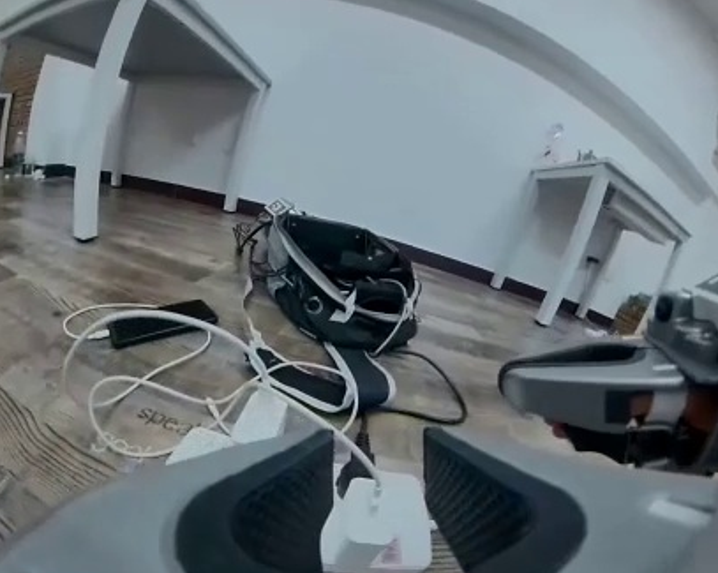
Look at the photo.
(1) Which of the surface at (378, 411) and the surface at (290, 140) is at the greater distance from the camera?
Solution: the surface at (290, 140)
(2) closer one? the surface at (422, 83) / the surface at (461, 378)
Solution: the surface at (461, 378)
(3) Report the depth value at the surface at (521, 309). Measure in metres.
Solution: 1.18 m
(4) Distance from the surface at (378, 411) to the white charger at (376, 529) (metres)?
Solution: 0.21 m
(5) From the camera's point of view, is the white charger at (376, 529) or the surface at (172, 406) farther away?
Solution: the surface at (172, 406)
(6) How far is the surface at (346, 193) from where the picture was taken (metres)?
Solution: 1.44 m
